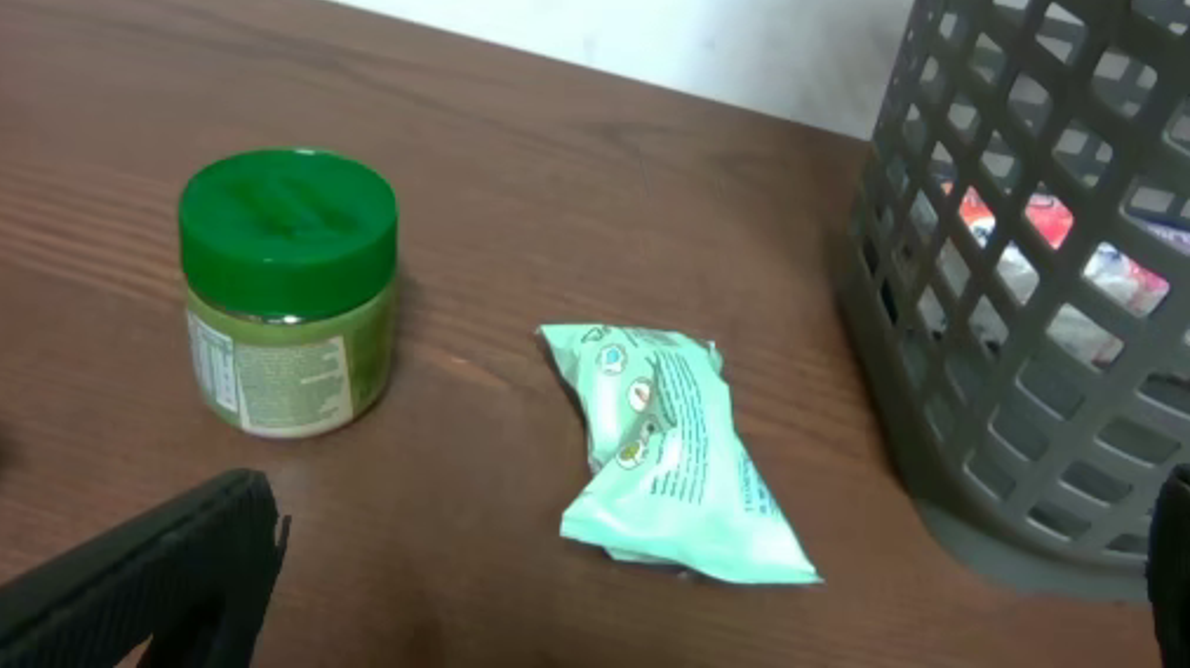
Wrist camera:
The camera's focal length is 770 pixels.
Question: What distance separates the green-lidded jar at (x=288, y=210) from the camera? Reply in plain English.
Answer: 0.243m from the camera.

Question: How long is it, the green-lidded jar at (x=288, y=210)? Reply in plain English.
Answer: It's 0.099m long.

